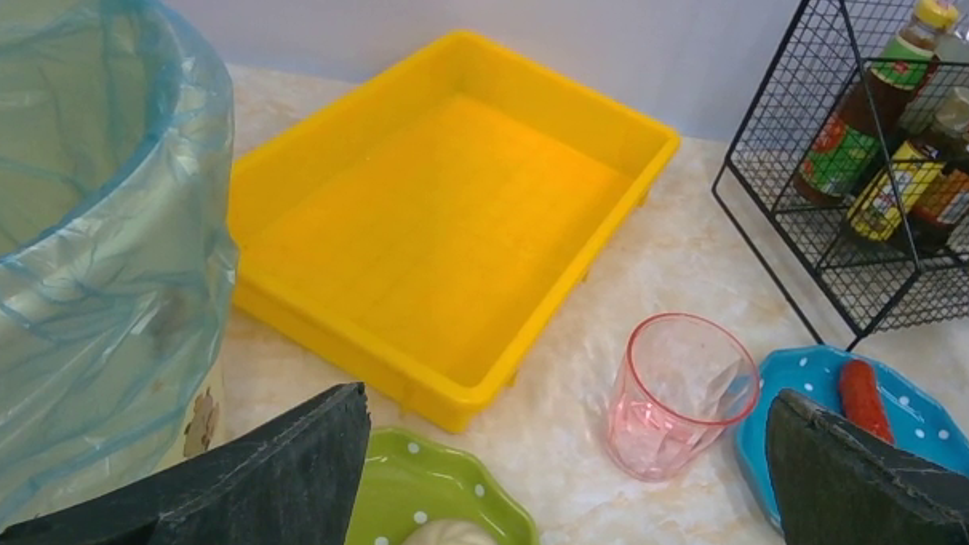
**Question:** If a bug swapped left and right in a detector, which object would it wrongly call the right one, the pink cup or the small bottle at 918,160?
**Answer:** The pink cup.

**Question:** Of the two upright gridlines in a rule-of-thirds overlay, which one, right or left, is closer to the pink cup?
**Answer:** Right.

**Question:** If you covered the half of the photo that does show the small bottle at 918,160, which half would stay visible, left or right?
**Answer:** Left.

